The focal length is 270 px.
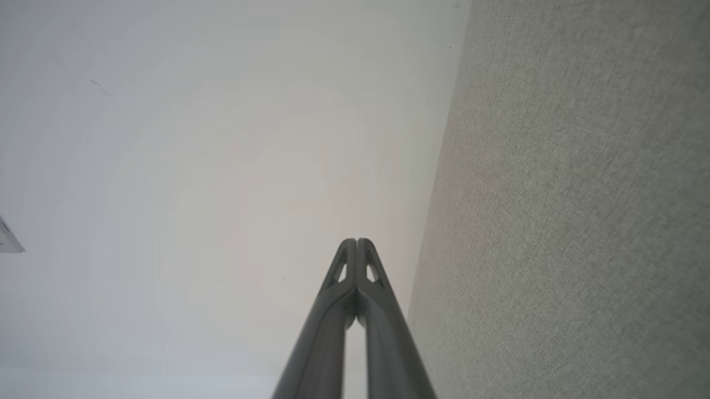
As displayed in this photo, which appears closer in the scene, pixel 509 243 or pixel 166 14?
pixel 509 243

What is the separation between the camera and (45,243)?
0.535 meters

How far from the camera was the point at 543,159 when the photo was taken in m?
0.172

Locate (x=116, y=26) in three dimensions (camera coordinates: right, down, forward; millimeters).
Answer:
(-377, -275, 416)

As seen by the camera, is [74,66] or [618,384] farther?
[74,66]

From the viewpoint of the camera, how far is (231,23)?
0.435 metres

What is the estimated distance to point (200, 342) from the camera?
68.1 centimetres

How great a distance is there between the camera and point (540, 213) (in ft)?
0.572

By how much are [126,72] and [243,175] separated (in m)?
0.250

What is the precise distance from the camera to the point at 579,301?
145 mm

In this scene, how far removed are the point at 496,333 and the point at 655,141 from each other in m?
0.179

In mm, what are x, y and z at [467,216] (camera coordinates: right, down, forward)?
(115, 18, 275)

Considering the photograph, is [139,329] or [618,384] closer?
[618,384]

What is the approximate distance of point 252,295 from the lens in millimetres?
646

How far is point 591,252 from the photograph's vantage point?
0.455 feet

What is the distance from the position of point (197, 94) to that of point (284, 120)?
151mm

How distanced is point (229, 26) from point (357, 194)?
0.367 metres

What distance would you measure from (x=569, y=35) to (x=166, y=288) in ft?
2.550

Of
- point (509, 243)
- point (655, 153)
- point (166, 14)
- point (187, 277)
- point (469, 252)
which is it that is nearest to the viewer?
point (655, 153)

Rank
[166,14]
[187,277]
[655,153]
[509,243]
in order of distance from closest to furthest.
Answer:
[655,153] → [509,243] → [166,14] → [187,277]

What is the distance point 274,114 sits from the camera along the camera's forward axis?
49.3 centimetres

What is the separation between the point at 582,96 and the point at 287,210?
0.509 metres

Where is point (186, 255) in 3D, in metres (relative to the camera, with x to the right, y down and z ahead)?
(-0.358, 0.123, 0.584)
